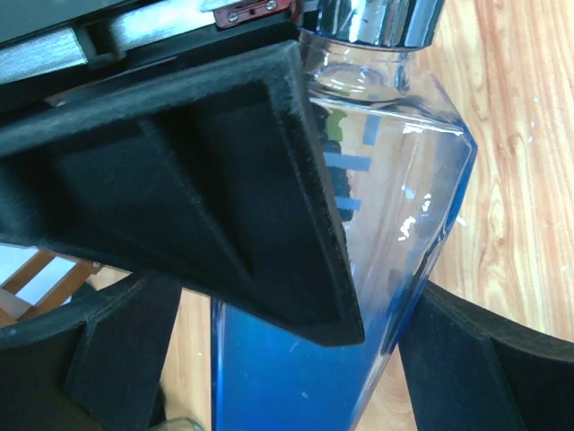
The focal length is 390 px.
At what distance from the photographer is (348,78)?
87mm

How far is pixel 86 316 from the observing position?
8.6cm

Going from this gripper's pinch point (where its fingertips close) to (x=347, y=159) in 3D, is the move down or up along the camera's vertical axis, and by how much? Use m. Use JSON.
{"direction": "up", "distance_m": 0.033}

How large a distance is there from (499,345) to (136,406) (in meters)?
0.09

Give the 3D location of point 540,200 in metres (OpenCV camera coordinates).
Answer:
(0.177, -0.010, 0.269)

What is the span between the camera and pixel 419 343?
0.11m

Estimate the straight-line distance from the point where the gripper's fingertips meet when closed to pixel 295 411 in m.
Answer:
0.05

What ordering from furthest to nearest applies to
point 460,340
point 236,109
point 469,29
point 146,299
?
point 469,29 → point 146,299 → point 460,340 → point 236,109

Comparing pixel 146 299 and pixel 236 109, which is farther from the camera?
pixel 146 299

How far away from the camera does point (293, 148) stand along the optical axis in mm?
63

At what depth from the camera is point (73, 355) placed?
0.247ft

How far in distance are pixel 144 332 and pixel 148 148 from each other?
6.5 cm

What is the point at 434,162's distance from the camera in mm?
89

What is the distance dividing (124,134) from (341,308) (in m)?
0.06

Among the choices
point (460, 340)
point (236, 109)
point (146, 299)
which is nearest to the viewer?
point (236, 109)

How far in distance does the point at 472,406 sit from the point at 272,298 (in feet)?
0.16

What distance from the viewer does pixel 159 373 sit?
12.6 cm

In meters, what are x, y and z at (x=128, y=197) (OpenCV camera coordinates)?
(-0.032, -0.004, 0.078)

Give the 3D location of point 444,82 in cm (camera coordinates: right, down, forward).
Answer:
(12.6, -10.7, 31.0)

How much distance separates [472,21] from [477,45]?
0.02 metres

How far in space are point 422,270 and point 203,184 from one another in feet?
0.21

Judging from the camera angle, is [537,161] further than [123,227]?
Yes

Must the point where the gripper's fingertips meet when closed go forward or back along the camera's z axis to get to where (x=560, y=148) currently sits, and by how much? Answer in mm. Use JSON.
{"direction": "forward", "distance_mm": 115}

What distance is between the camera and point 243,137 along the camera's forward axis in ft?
0.23

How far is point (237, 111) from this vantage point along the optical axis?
0.216 ft

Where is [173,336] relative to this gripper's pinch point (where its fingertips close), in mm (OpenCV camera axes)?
(-144, 135, 344)

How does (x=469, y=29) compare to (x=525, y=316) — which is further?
(x=469, y=29)
